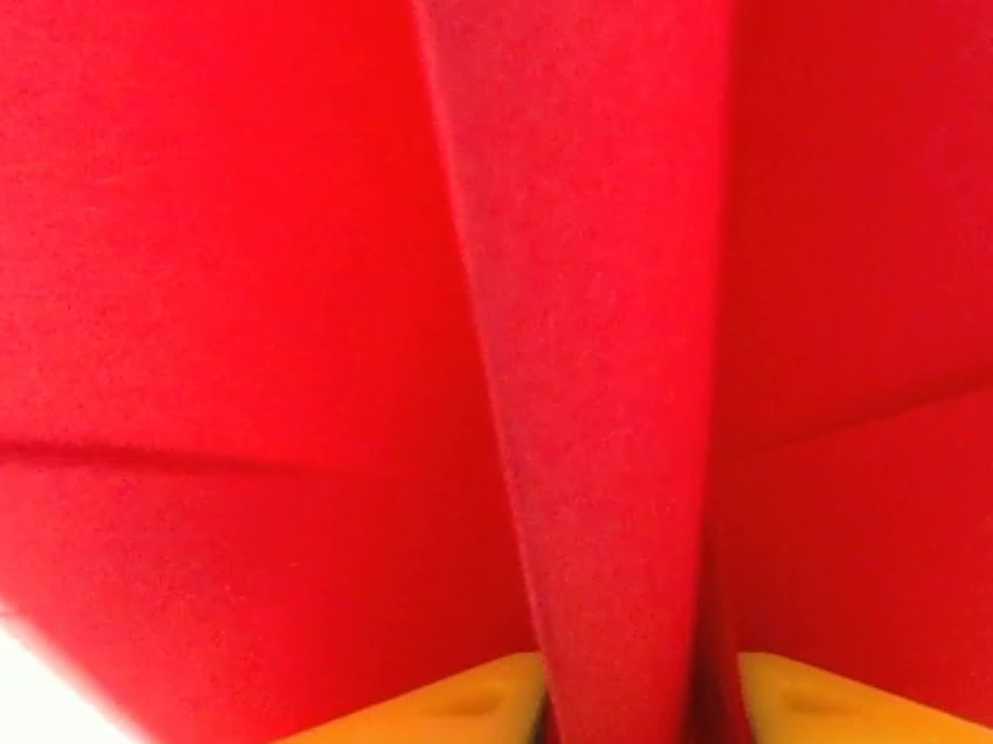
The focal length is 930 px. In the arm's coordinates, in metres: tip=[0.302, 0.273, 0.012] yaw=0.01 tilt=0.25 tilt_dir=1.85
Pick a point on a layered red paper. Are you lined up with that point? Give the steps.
Layered red paper: pixel (876, 282)
Where the gripper would land: (642, 698)
Error right in the picture ≈ 0.020 m
Error up in the picture ≈ 0.042 m
Picture right, in the arm's axes = (cos(yaw), sin(yaw)) = (cos(0.01), sin(0.01)) = (1.000, 0.010)
Picture up, in the arm's axes = (-sin(yaw), cos(yaw)) = (-0.010, 1.000)
Move = error right * picture right + error up * picture up = 0.020 * (1.000, 0.010) + 0.042 * (-0.010, 1.000) = (0.020, 0.042) m
Target = tip + move = (0.302, 0.273) + (0.020, 0.042) = (0.322, 0.315) m
Length of the move = sqrt(0.020^2 + 0.042^2) = 0.047 m
Lined up (within 0.02 m)? 0.047 >= 0.02, so no
